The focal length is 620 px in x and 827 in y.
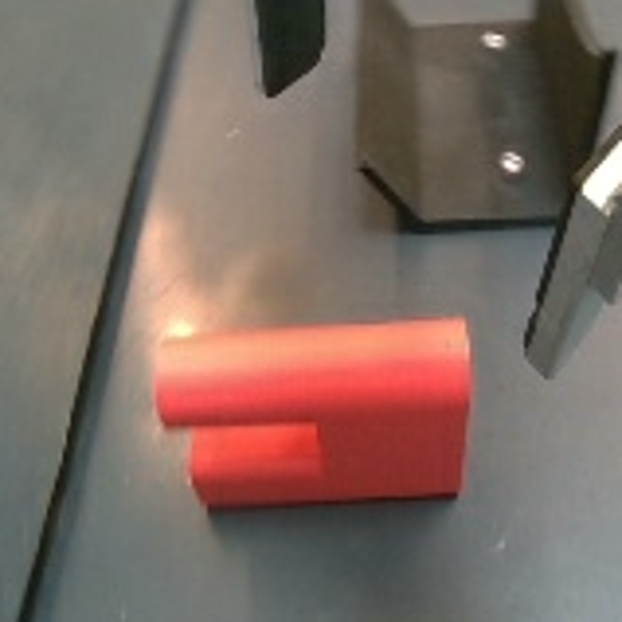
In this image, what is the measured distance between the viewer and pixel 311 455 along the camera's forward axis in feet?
0.725

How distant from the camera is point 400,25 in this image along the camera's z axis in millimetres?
346

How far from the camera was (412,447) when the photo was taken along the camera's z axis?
209 mm

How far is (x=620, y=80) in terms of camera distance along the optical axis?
328 mm

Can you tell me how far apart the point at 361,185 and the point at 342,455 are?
13.4 cm

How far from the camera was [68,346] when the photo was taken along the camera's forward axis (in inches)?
10.70

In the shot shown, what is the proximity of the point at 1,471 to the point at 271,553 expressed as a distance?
103 millimetres

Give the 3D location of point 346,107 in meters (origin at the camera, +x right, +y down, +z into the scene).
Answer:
(0.020, -0.086, 0.345)

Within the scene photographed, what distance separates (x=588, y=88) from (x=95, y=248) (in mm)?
227

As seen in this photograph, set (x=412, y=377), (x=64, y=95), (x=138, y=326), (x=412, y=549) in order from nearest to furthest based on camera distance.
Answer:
(x=412, y=377) < (x=412, y=549) < (x=138, y=326) < (x=64, y=95)

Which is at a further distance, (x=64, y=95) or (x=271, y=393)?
(x=64, y=95)

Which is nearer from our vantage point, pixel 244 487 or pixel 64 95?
pixel 244 487

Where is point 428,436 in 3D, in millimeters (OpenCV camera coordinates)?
(40, 31, 203)

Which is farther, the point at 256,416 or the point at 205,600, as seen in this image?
the point at 205,600

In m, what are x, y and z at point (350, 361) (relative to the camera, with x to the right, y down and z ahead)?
(0.013, 0.012, 0.193)

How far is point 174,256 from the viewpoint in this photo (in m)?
0.309

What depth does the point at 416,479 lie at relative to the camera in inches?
8.74

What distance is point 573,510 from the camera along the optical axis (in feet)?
0.734

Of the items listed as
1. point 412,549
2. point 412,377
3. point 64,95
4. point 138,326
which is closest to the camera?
point 412,377

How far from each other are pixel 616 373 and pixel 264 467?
148mm

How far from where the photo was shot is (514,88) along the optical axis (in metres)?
0.324

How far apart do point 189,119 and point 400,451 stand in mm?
213

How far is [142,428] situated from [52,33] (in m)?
0.167
